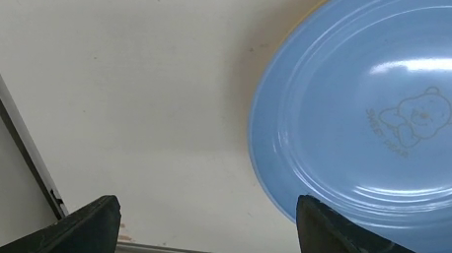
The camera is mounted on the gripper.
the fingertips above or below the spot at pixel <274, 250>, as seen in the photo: Above
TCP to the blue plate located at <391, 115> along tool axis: 87 millimetres
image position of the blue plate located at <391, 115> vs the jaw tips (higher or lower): Higher
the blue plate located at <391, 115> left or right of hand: Right
